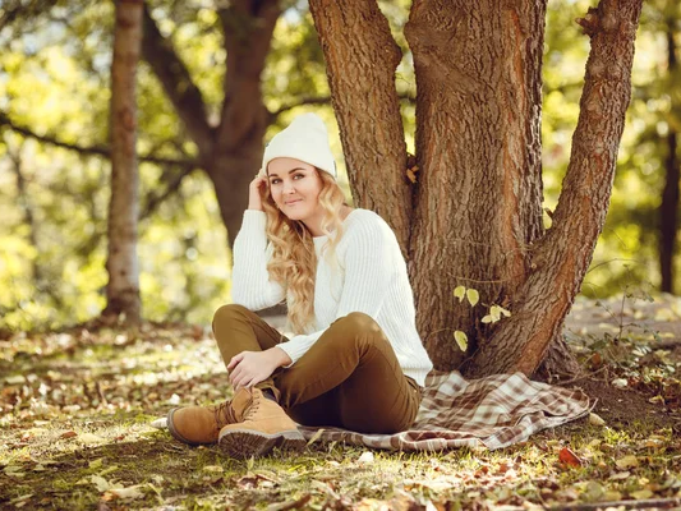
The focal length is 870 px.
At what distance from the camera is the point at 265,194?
447 cm

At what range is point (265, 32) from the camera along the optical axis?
1191 cm

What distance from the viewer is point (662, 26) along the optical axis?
12364 mm

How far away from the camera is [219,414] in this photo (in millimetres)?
3917

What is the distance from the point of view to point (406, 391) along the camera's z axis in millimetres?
3884

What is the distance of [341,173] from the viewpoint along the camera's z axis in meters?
16.6

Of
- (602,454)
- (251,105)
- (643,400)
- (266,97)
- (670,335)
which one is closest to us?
(602,454)

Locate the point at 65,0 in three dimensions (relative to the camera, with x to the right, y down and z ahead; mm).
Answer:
(-3241, -3007, 10251)

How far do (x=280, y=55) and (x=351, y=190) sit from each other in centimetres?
982

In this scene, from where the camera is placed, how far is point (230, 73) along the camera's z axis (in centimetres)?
1210

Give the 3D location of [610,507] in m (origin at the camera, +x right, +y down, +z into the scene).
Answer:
(0.87, 0.81, 2.82)

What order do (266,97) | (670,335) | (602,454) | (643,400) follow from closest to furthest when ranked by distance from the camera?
1. (602,454)
2. (643,400)
3. (670,335)
4. (266,97)

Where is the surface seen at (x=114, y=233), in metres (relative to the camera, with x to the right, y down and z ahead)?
(-2.31, -0.23, 8.88)

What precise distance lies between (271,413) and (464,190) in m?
1.91

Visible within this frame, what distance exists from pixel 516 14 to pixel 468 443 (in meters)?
2.37

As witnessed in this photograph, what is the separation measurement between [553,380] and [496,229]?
2.98ft

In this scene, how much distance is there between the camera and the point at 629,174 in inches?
676

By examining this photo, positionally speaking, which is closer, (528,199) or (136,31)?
(528,199)

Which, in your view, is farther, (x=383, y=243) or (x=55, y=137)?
(x=55, y=137)

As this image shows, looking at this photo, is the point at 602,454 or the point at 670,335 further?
the point at 670,335

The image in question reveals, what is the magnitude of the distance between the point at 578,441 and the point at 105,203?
16724mm

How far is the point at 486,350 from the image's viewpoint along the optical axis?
4.89 meters

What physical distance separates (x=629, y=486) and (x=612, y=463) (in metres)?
0.41
